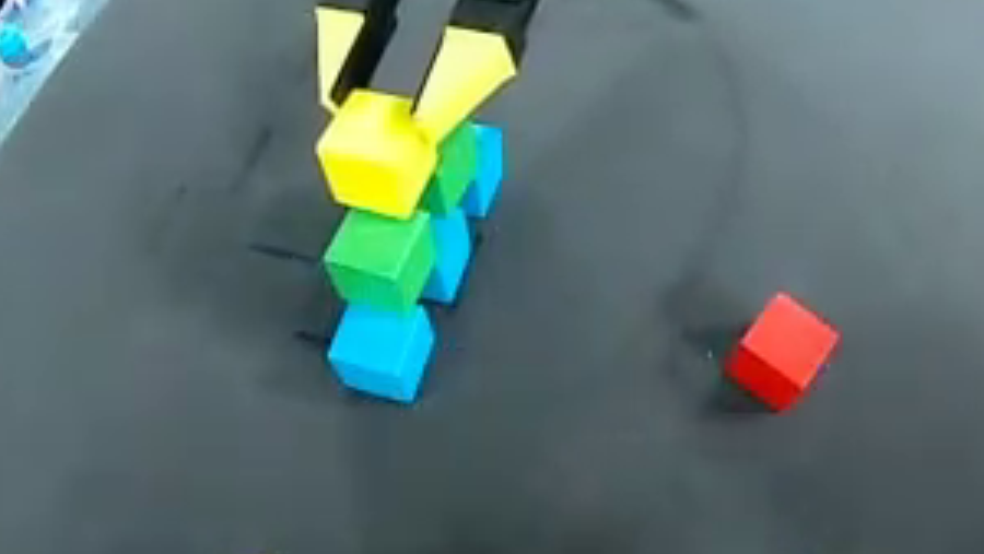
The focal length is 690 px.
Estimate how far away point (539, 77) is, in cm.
35.7
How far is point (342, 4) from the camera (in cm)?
22.4
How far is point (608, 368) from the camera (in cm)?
28.3
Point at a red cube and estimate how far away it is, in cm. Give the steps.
Position in the image: (788, 342)
Edge pixels: (752, 395), (811, 312)
Size in pixels = √((811 − 752)² + (395 − 312)²) = 102 px
Physical size ≈ 4.1 cm
Depth = focal length × physical size / size in pixels = 690 × 4.1 / 102 = 27.7 cm
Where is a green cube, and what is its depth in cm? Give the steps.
Position in the image: (382, 260)
Edge pixels: (380, 214), (380, 306)
Size in pixels = 306 − 214 = 92 px
Physical size ≈ 3.3 cm
Depth = focal length × physical size / size in pixels = 690 × 3.3 / 92 = 24.8 cm
